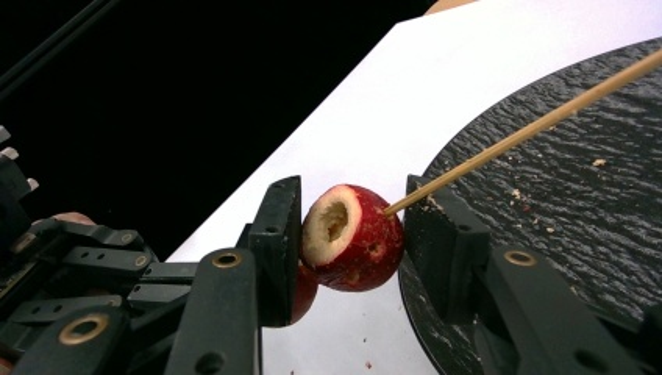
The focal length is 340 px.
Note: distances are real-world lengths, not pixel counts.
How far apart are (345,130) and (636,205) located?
0.948 feet

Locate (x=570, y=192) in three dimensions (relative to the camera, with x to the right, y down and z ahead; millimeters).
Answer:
(117, 2, 163)

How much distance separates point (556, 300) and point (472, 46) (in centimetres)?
35.2

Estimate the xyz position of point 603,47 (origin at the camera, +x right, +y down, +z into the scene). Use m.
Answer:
(0.187, -0.096, 0.230)

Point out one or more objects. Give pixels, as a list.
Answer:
- skewer (530,130)

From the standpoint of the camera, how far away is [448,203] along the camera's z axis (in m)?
0.081

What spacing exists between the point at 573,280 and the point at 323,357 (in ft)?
0.452

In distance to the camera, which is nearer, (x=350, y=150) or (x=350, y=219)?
(x=350, y=219)

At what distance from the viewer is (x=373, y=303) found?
0.206 metres

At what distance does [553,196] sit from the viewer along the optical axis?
0.167m

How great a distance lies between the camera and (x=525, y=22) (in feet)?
1.025

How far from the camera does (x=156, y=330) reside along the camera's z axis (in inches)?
2.47

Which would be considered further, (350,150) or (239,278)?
(350,150)

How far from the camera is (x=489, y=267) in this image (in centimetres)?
6.8

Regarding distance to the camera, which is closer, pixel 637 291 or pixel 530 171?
pixel 637 291

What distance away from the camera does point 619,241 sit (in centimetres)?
13.7

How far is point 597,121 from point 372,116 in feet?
0.745

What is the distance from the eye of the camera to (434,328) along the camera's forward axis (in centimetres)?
15.0
